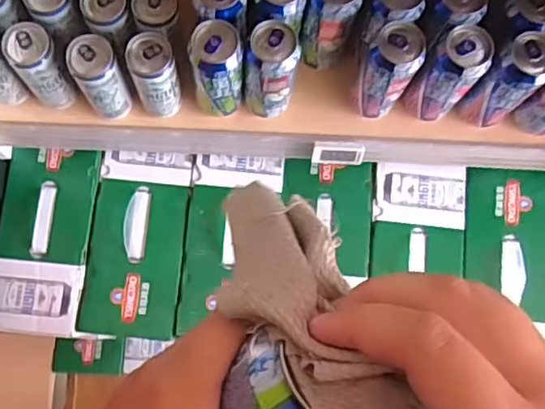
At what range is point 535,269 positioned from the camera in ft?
3.081

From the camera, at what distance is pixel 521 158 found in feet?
2.918

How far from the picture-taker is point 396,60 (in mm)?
700

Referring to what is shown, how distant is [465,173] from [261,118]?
0.343 meters

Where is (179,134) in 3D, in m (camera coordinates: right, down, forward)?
(-0.134, -0.101, 0.872)

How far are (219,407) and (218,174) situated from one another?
2.323 ft

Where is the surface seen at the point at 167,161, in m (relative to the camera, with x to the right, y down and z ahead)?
(-0.164, -0.068, 0.947)

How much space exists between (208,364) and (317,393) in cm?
5.1

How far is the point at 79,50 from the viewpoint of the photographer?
70.4cm

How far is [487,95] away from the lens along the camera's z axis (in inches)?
30.77

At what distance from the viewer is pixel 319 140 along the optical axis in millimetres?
851

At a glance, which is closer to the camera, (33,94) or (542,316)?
(33,94)

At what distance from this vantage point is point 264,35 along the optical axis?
0.696m

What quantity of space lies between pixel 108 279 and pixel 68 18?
37.9 centimetres

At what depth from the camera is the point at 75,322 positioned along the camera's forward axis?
2.927 ft

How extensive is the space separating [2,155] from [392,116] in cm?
58.2

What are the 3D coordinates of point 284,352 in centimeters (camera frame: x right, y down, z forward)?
(0.4, 5.6, 23.3)

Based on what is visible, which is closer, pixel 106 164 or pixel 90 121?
pixel 90 121

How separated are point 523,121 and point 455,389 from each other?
2.425 feet

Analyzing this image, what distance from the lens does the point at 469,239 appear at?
95.1cm

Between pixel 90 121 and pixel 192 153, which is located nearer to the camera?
pixel 90 121
